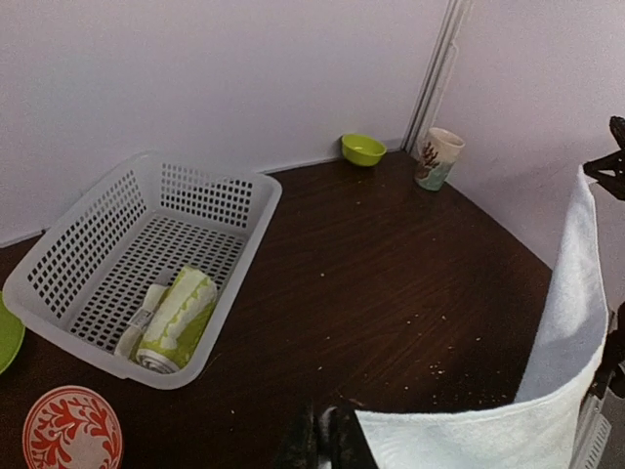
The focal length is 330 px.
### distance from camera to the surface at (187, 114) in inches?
Approx. 20.6 inches.

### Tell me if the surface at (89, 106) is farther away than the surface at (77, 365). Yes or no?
Yes.

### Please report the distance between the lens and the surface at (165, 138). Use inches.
Approx. 20.7 inches.

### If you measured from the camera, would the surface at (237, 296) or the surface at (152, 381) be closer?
The surface at (152, 381).

